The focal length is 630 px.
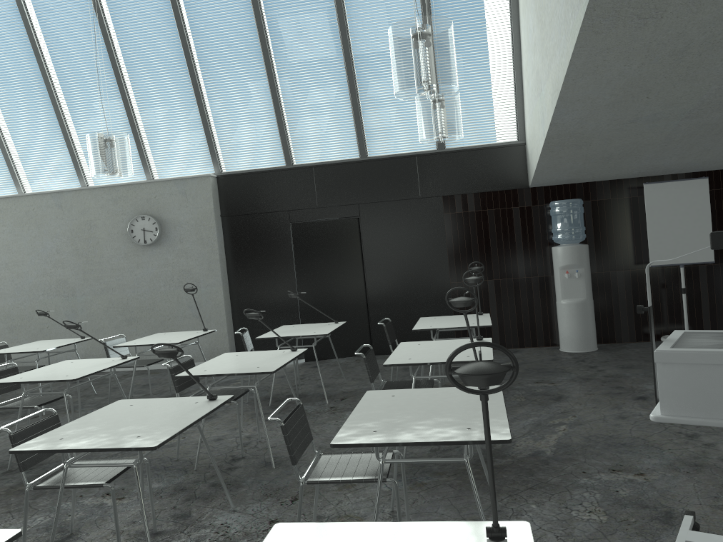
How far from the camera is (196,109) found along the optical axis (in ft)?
26.9

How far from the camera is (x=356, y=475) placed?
2826mm

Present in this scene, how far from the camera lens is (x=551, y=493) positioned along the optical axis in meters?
3.47

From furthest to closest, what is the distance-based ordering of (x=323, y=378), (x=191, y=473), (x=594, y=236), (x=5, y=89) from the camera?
1. (x=5, y=89)
2. (x=594, y=236)
3. (x=323, y=378)
4. (x=191, y=473)

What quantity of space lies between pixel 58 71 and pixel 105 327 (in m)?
3.42

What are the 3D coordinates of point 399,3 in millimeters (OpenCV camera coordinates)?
(440, -3144, 7437)

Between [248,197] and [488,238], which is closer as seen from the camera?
[488,238]

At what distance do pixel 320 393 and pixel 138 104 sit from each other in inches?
183

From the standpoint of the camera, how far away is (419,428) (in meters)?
2.61

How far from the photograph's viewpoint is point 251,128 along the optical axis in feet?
26.9

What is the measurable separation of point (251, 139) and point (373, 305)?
268 centimetres

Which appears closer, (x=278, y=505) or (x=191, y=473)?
(x=278, y=505)

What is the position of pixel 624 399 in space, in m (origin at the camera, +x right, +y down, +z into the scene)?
(2.15, 1.05, 5.19)

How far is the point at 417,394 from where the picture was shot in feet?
10.5

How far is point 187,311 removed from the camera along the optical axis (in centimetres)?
844

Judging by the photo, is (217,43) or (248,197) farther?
(248,197)

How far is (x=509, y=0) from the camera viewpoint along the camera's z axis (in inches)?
285

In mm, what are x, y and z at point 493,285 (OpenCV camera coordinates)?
(1647, 179, 7915)

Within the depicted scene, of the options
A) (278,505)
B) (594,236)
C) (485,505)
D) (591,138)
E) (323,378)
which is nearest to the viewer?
(485,505)

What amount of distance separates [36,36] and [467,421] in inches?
315

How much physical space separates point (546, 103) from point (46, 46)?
639 cm

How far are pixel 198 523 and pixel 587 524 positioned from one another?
2029 millimetres

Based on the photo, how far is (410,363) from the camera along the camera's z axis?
404cm
